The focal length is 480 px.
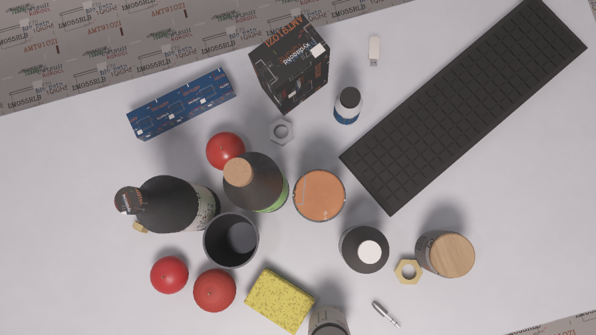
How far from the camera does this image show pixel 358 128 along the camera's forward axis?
80.9cm

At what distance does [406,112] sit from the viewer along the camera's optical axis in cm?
79.2

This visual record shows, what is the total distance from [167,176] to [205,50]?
1.066 meters

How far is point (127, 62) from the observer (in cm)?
160.3

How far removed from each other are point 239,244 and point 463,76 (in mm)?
465

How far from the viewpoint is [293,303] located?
74.3 cm

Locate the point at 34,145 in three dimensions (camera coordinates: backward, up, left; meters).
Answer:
(-0.828, 0.038, 0.456)

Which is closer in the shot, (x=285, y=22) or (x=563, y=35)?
(x=563, y=35)

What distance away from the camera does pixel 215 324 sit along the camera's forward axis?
78.2 cm

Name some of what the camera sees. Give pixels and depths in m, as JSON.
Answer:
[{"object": "keyboard", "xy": [461, 104], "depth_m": 0.793}, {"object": "plug", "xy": [374, 50], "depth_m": 0.813}, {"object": "bottle", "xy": [347, 106], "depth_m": 0.699}, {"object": "nut", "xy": [277, 125], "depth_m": 0.798}]

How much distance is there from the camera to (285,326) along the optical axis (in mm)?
740

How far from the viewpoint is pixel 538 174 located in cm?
78.9

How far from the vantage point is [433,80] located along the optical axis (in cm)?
79.9

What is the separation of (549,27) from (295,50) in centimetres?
45.4

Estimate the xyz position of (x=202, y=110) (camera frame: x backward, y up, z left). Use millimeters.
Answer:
(-810, 96, 161)

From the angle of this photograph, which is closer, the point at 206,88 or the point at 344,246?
the point at 344,246

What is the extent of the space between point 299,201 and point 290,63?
0.620 feet

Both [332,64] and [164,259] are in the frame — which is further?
[332,64]
